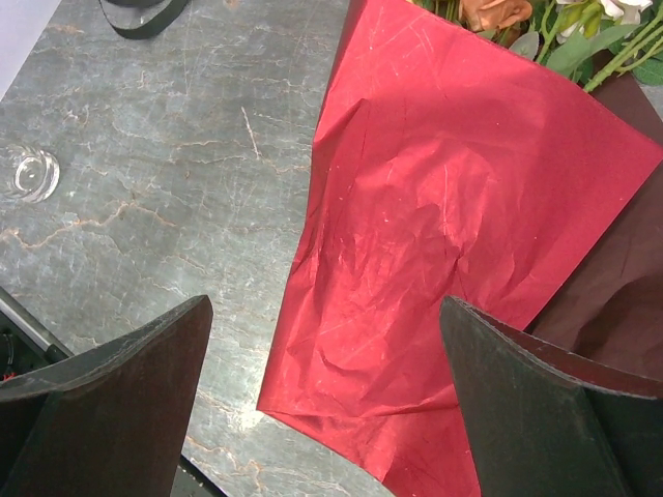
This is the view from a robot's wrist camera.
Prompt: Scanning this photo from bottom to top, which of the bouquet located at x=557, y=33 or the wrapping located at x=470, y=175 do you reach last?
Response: The bouquet

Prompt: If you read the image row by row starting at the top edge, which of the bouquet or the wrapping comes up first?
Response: The bouquet

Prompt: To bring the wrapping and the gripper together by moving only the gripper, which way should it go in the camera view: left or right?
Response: Right

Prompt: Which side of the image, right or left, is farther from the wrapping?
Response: Left

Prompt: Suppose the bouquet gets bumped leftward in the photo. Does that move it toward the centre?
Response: Yes

